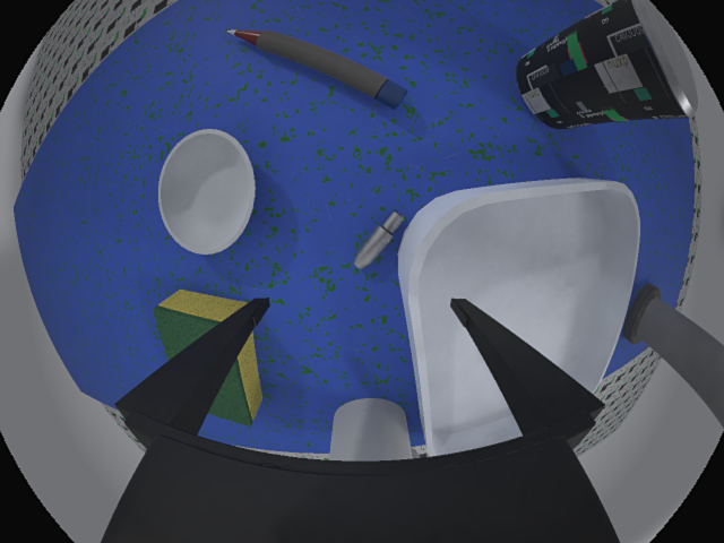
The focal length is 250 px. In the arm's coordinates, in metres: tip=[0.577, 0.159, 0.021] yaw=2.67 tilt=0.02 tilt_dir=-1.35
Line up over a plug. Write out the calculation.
Plug: pixel (377, 240)
Going straight down, the gripper lands at: (360, 274)
Offset right in the picture ≈ 0.010 m
Offset up in the picture ≈ 0.027 m
Picture right, in the arm's axes = (cos(yaw), sin(yaw)) = (cos(2.67), sin(2.67)) = (-0.891, 0.454)
Picture up, in the arm's axes = (-sin(yaw), cos(yaw)) = (-0.454, -0.891)
Move = offset right × picture right + offset up × picture up = 0.010 × (-0.891, 0.454) + 0.027 × (-0.454, -0.891) = (-0.021, -0.020) m
Goal = tip + move = (0.577, 0.159) + (-0.021, -0.020) = (0.556, 0.139) m
Length of the move = √((-0.021)² + (-0.020)²) = 0.029 m
Already lined up (within 0.02 m)? 0.029 ≥ 0.02, so no
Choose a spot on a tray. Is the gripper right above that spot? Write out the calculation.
Tray: pixel (523, 283)
Going straight down, the gripper lands at: (360, 274)
Offset right in the picture ≈ 0.130 m
Offset up in the picture ≈ -0.006 m
Picture right, in the arm's axes = (cos(yaw), sin(yaw)) = (cos(2.67), sin(2.67)) = (-0.891, 0.454)
Picture up, in the arm's axes = (-sin(yaw), cos(yaw)) = (-0.454, -0.891)
Move = offset right × picture right + offset up × picture up = 0.130 × (-0.891, 0.454) + (-0.006) × (-0.454, -0.891) = (-0.113, 0.064) m
Goal = tip + move = (0.577, 0.159) + (-0.113, 0.064) = (0.464, 0.223) m
Length of the move = √((-0.113)² + 0.064²) = 0.130 m
Lined up (within 0.02 m)? 0.130 ≥ 0.02, so no
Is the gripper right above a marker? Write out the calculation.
Marker: pixel (327, 65)
Going straight down, the gripper lands at: (360, 274)
Offset right in the picture ≈ -0.021 m
Offset up in the picture ≈ 0.138 m
Picture right, in the arm's axes = (cos(yaw), sin(yaw)) = (cos(2.67), sin(2.67)) = (-0.891, 0.454)
Picture up, in the arm's axes = (-sin(yaw), cos(yaw)) = (-0.454, -0.891)
Move = offset right × picture right + offset up × picture up = -0.021 × (-0.891, 0.454) + 0.138 × (-0.454, -0.891) = (-0.044, -0.132) m
Goal = tip + move = (0.577, 0.159) + (-0.044, -0.132) = (0.533, 0.027) m
Length of the move = √((-0.044)² + (-0.132)²) = 0.139 m
Lined up (within 0.02 m)? 0.139 ≥ 0.02, so no
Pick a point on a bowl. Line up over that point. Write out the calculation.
Bowl: pixel (206, 191)
Going straight down, the gripper lands at: (360, 274)
Offset right in the picture ≈ -0.110 m
Offset up in the picture ≈ 0.064 m
Picture right, in the arm's axes = (cos(yaw), sin(yaw)) = (cos(2.67), sin(2.67)) = (-0.891, 0.454)
Picture up, in the arm's axes = (-sin(yaw), cos(yaw)) = (-0.454, -0.891)
Move = offset right × picture right + offset up × picture up = -0.110 × (-0.891, 0.454) + 0.064 × (-0.454, -0.891) = (0.069, -0.107) m
Goal = tip + move = (0.577, 0.159) + (0.069, -0.107) = (0.646, 0.052) m
Length of the move = √(0.069² + (-0.107)²) = 0.127 m
Already lined up (within 0.02 m)? 0.127 ≥ 0.02, so no
